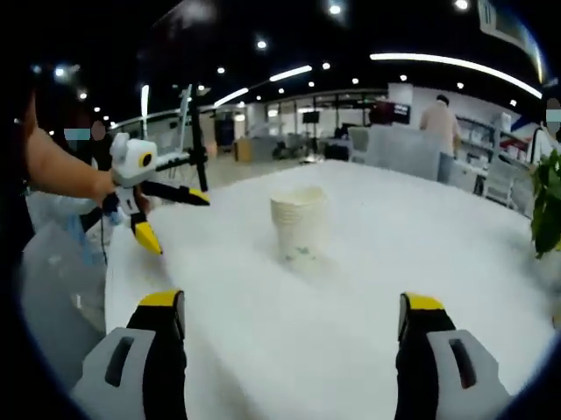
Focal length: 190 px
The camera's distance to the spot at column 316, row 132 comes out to 213 inches.
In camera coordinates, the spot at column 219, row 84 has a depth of 167 inches.
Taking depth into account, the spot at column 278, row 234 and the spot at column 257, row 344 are 6 inches apart.
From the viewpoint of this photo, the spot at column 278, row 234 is 10 inches away.
